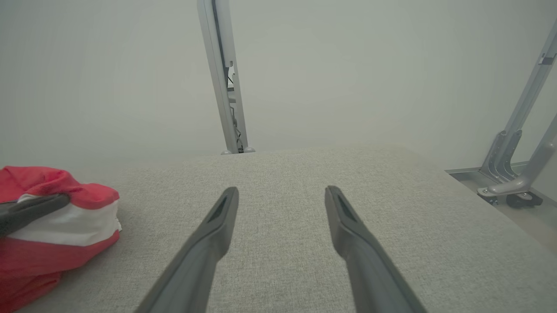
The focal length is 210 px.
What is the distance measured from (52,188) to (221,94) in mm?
540

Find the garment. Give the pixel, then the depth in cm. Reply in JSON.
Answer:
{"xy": [87, 224], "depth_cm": 17.2}

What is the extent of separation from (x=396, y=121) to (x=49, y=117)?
107.6 centimetres

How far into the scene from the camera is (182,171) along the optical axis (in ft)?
1.158

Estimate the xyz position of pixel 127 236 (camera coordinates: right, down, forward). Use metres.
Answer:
(-0.165, 0.069, 0.230)

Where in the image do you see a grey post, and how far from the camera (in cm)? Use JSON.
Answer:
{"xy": [223, 87], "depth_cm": 62.6}

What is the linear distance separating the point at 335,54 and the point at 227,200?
64.7cm

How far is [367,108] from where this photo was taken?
689mm

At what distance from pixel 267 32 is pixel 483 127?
821 mm

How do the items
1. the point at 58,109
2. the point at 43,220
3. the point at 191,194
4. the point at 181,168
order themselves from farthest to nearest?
1. the point at 58,109
2. the point at 181,168
3. the point at 191,194
4. the point at 43,220

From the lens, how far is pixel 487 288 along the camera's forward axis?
6.54 inches

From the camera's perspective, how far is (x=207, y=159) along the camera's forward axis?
0.389m

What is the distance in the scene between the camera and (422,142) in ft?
2.503

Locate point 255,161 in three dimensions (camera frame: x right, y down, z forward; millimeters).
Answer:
(-40, -20, 372)

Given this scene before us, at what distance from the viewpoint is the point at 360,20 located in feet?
1.862

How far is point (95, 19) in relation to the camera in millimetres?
507

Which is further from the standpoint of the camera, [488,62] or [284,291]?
[488,62]

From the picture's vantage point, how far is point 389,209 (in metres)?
0.253

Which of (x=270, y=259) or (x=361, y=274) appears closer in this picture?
(x=361, y=274)
